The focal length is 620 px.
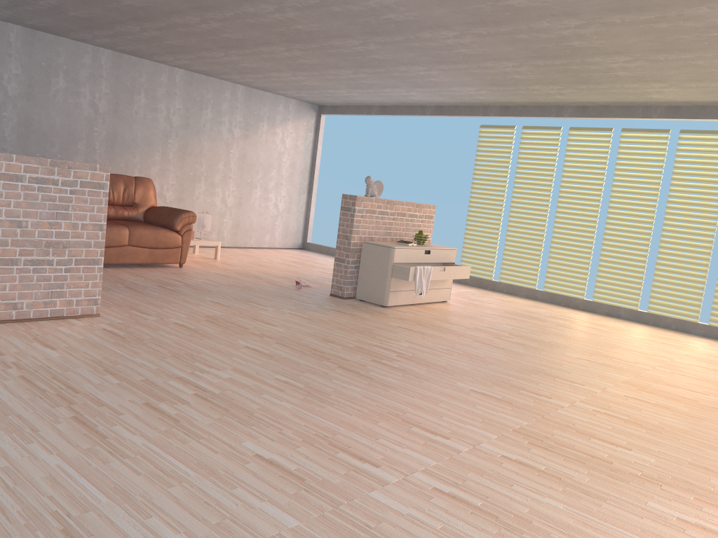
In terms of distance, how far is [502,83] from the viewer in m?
6.86

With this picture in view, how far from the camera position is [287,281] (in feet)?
23.0

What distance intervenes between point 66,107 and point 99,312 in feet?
13.8

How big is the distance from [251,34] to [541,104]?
382cm

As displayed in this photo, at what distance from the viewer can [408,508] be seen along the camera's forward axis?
2.20m

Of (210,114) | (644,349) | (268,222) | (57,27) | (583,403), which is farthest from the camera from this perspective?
(268,222)

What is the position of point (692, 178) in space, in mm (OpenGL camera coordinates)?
(3677, 994, -6857)

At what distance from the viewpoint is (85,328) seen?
4.04 meters

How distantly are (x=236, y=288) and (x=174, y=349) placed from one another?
237 centimetres

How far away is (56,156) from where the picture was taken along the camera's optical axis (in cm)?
750

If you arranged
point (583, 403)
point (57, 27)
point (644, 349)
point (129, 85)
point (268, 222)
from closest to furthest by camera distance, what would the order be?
point (583, 403) → point (644, 349) → point (57, 27) → point (129, 85) → point (268, 222)

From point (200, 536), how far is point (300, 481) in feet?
1.65

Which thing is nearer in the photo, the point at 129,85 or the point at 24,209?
the point at 24,209

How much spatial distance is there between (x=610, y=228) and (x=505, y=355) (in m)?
3.50

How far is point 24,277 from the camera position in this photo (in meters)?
3.96

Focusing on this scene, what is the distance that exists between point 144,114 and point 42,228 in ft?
15.4

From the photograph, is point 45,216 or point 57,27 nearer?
point 45,216

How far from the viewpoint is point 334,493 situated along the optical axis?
88.2 inches

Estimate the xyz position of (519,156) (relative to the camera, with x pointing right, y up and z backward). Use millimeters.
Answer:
(2123, 1485, -8203)

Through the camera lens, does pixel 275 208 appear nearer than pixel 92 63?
No

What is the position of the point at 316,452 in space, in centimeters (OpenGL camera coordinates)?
(-18, -76, -257)

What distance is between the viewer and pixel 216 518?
6.51ft

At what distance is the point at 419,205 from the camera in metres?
7.02
